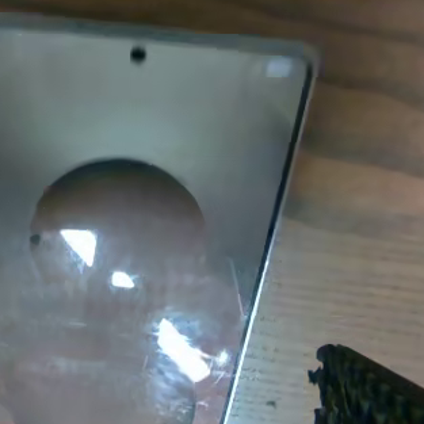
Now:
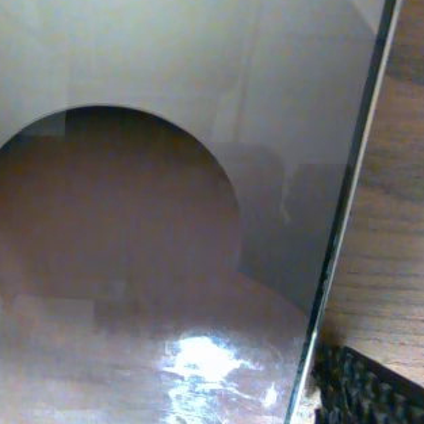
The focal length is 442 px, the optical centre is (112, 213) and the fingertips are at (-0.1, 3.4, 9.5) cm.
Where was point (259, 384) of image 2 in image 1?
[215, 347]
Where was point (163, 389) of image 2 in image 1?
[149, 348]
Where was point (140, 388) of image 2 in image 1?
[133, 346]
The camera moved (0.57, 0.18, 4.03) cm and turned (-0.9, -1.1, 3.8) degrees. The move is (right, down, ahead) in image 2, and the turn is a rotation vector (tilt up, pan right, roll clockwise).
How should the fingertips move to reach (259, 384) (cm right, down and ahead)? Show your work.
Same point in image 1: (215, 347)
Lens distortion: small
Without the rotation = (215, 347) rotated by (0.9, 1.1, -3.8) degrees = (232, 333)
Shift in y = 333 - 384 = -51 px
Pixels from centre = 333 - 213 = 120 px
Depth = (focal length · move down - pixels from centre · move ahead) / shift = (442 · 0.18 - 120 · 4.03) / (-51) = (79.56 - 483.6) / (-51) = -404.04 / (-51) = 7.9 cm
Right of the camera = (x - centre x) · depth / focal length = (259 - 112) · 7.9 / 442 = 2.6 cm
Down from the camera = (y - centre y) · depth / focal length = (384 - 213) · 7.9 / 442 = 3.1 cm
From the fingertips = (right, down, depth) - fingertips = (2.6, 3.1, 7.9) - (-0.1, 3.4, 9.5) = (2.7, -0.3, -1.6) cm
Would the fingertips close on that exact spot? maybe
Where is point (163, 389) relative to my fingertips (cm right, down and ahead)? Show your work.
Same point in image 1: (149, 348)
Lens distortion: small
Without the rotation = (149, 348) rotated by (0.9, 1.1, -3.8) degrees = (166, 338)
Shift in y = 338 - 389 = -51 px
Pixels from centre = 338 - 213 = 125 px
Depth = (focal length · move down - pixels from centre · move ahead) / shift = (442 · 0.18 - 125 · 4.03) / (-51) = (79.56 - 503.75) / (-51) = -424.19 / (-51) = 8.3 cm
Right of the camera = (x - centre x) · depth / focal length = (163 - 112) · 8.3 / 442 = 1.0 cm
Down from the camera = (y - centre y) · depth / focal length = (389 - 213) · 8.3 / 442 = 3.3 cm
From the fingertips = (right, down, depth) - fingertips = (1.0, 3.3, 8.3) - (-0.1, 3.4, 9.5) = (1.1, -0.1, -1.2) cm
Would the fingertips close on that exact spot? yes
